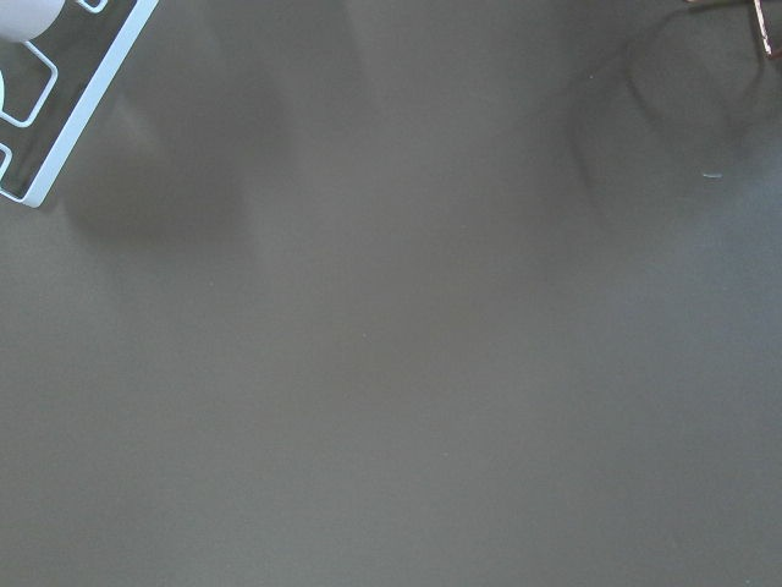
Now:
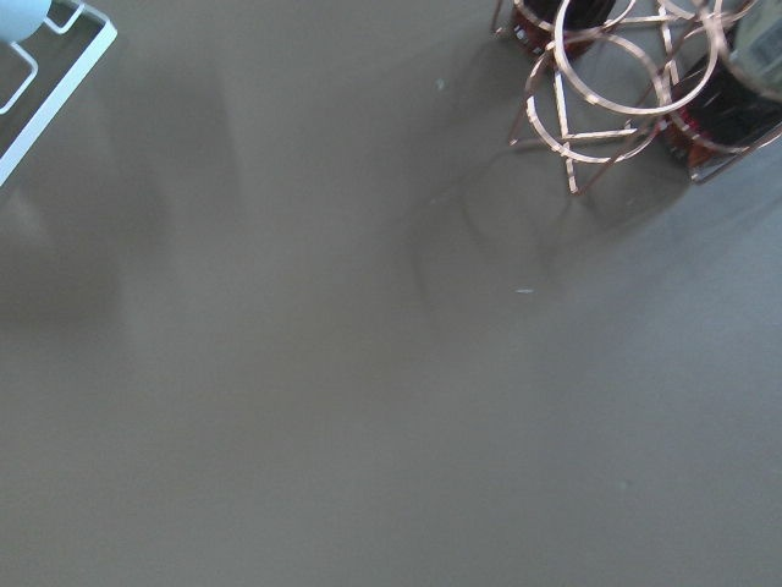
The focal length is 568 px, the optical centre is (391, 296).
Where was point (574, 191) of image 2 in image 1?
[769, 53]
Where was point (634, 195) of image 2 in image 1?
out of view
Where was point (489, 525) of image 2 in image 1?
[682, 449]
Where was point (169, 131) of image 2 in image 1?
[278, 18]
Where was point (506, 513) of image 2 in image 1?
[702, 435]
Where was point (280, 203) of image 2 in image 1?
[411, 91]
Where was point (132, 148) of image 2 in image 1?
[239, 41]
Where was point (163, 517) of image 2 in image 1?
[308, 447]
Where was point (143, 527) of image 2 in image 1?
[287, 458]
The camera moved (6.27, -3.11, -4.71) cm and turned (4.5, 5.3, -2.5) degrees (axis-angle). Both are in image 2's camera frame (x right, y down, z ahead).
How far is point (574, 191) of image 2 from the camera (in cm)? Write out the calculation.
Match in image 1: (769, 53)
Lens distortion: small
Corrected for the turn = (769, 53) rotated by (-4.5, -5.3, 2.5) degrees = (697, 130)
Shift in x = 697 - 574 = 123 px
Pixels from centre = 697 - 391 = 306 px
Depth = (focal length × move right - pixels from centre × move ahead) / shift = (568 × 6.27 - 306 × (-4.71)) / 123 = (3561.36 - (-1441.26)) / 123 = 5002.62 / 123 = 40.7 cm
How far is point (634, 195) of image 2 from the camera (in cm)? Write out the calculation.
Match in image 1: out of view, so can't triangulate
Depth by eye ≈ 40.6 cm
